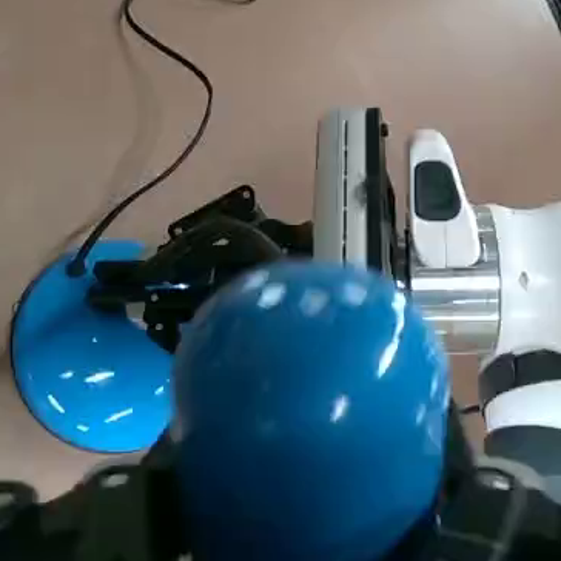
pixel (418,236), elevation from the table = 8.6 in
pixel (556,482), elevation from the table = 9.0 in
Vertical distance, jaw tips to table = 10.7 in
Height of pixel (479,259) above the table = 9.2 in
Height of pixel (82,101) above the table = 0.0 in
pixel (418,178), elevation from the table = 8.9 in
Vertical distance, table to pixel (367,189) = 8.8 in
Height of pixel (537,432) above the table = 8.6 in
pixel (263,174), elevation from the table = 0.0 in
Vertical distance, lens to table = 15.4 in
